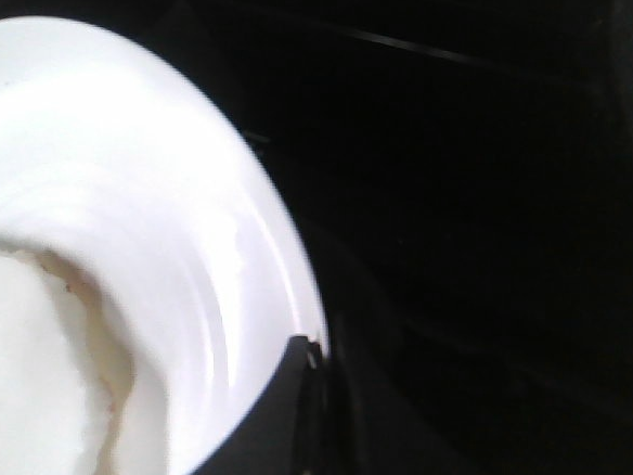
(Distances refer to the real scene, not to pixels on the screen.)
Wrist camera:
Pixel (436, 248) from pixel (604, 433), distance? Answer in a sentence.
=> The real-world distance between pixel (436, 248) and pixel (604, 433) is approximately 2.9 in.
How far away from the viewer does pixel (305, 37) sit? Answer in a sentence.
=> In camera coordinates, pixel (305, 37) has a depth of 8.6 in.
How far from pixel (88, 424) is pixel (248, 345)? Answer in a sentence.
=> The distance separating pixel (248, 345) and pixel (88, 424) is roughly 2.0 in.
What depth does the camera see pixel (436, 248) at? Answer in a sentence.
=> The camera is separated from pixel (436, 248) by 7.3 in.
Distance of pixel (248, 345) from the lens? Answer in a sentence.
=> Pixel (248, 345) appears at a camera distance of 5.2 in.
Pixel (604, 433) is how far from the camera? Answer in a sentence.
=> The estimated depth of pixel (604, 433) from the camera is 6.3 in.
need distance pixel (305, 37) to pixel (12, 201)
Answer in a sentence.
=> The distance of pixel (305, 37) from pixel (12, 201) is about 4.9 in.
